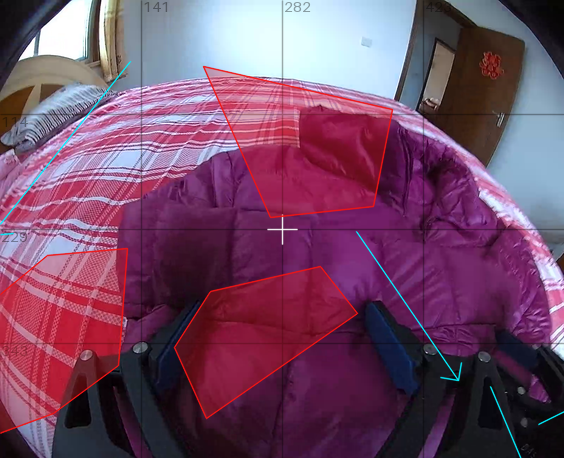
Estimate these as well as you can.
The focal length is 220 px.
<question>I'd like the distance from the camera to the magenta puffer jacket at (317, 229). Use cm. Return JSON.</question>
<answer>{"result_cm": 12.2}</answer>
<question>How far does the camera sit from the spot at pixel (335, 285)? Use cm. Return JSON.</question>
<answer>{"result_cm": 10.5}</answer>
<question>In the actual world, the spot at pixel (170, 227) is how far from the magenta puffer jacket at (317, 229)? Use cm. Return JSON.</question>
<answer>{"result_cm": 8.2}</answer>
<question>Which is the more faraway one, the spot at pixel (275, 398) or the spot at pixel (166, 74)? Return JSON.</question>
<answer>{"result": "spot at pixel (166, 74)"}</answer>
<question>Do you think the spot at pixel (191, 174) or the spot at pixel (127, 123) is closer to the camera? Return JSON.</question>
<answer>{"result": "spot at pixel (191, 174)"}</answer>
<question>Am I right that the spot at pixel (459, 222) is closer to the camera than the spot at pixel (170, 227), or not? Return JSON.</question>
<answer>{"result": false}</answer>
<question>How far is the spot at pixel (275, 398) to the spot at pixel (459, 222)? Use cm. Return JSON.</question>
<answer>{"result_cm": 21.6}</answer>
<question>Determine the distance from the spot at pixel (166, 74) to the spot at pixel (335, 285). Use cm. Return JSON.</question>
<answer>{"result_cm": 220.7}</answer>
